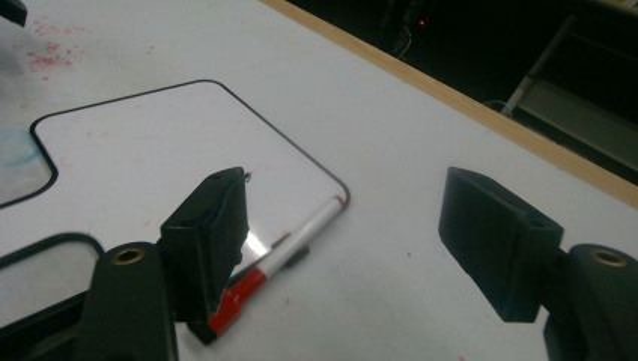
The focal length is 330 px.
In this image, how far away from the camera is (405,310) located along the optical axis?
0.20m

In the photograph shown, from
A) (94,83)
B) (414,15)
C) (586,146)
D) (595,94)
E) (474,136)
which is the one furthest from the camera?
(414,15)

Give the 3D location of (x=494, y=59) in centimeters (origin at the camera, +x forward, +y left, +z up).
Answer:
(151.5, -82.0, 56.4)

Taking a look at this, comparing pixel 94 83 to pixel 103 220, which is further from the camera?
pixel 94 83

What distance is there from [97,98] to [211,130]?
0.353ft

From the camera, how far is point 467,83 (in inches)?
65.52

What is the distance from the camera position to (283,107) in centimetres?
32.7

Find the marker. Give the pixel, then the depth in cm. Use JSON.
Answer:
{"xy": [282, 256], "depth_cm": 19.9}

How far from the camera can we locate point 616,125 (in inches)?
50.17

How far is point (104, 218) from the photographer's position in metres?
0.20

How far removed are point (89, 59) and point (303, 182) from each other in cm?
26.0

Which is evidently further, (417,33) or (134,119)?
(417,33)

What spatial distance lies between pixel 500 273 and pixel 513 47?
169.6 centimetres

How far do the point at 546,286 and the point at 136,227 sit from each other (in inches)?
8.06

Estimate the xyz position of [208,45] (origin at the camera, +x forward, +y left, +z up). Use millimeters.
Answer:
(392, 132, 162)

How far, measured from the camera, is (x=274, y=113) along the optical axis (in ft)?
1.04

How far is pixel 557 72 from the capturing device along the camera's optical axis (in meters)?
1.34

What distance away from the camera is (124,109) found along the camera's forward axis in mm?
275
